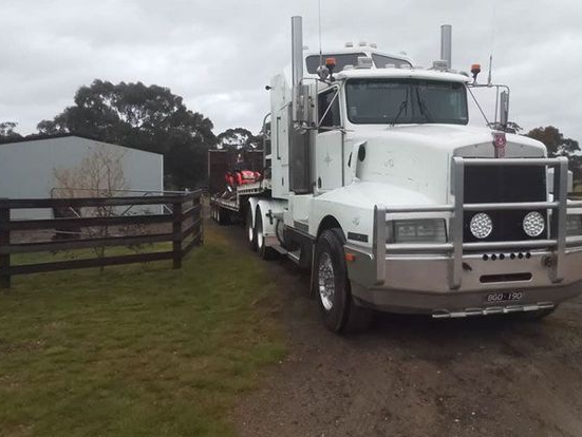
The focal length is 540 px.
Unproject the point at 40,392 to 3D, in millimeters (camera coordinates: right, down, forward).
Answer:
(-1904, 1321, 4132)

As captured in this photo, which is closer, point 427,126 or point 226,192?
point 427,126

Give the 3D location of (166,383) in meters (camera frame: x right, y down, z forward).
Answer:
(-0.99, 1.32, 4.31)

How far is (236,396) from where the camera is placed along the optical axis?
4099 mm

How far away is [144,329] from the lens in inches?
225

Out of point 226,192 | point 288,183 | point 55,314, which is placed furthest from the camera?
point 226,192

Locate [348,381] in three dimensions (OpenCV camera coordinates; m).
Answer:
(0.46, 1.33, 4.39)

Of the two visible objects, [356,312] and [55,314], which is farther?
[55,314]

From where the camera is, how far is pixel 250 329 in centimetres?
572

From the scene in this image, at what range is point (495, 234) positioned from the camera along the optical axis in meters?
4.64

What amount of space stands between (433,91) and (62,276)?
20.2 ft

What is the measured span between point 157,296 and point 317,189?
8.44 ft

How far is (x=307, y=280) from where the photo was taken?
817 centimetres

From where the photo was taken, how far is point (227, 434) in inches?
140

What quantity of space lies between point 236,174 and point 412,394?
12.5 metres

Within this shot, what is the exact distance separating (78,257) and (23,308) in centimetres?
399

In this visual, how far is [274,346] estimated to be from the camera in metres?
5.14

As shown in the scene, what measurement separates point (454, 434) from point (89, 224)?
6.30 m

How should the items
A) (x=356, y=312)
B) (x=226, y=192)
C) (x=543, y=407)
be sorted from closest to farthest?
(x=543, y=407)
(x=356, y=312)
(x=226, y=192)

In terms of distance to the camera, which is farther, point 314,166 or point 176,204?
point 176,204

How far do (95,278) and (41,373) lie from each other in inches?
155

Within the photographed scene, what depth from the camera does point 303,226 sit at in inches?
276

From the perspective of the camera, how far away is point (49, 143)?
82.0 ft
